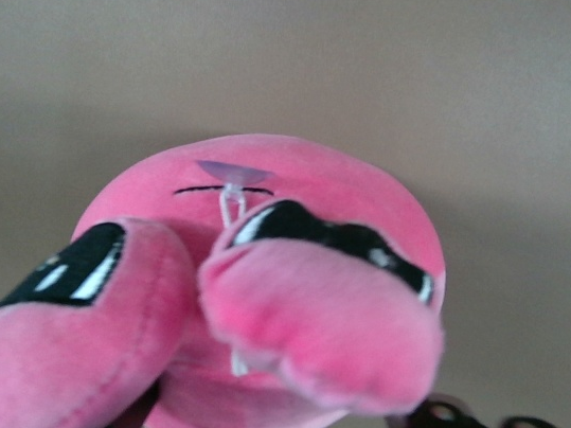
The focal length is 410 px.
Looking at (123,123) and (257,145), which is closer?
(257,145)

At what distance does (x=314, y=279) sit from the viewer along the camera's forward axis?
0.120 m

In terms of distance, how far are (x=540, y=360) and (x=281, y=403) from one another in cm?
22.7

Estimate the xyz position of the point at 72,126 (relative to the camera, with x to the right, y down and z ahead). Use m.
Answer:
(-0.134, -0.055, 0.262)

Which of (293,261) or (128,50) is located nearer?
(293,261)

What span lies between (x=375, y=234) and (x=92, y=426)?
10.0cm

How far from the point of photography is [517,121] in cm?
24.5

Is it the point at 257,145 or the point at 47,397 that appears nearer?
the point at 47,397

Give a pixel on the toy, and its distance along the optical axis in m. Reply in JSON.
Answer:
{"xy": [299, 230], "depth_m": 0.139}

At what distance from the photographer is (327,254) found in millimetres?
129

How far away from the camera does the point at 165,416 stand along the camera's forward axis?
19.0 centimetres

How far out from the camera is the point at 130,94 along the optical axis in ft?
0.836

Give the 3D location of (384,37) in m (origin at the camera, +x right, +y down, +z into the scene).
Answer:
(0.058, -0.104, 0.237)

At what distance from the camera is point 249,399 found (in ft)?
0.545

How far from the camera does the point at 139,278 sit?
130mm

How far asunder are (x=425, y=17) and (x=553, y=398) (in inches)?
11.20

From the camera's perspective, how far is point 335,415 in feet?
0.574

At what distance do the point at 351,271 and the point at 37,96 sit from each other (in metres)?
0.238
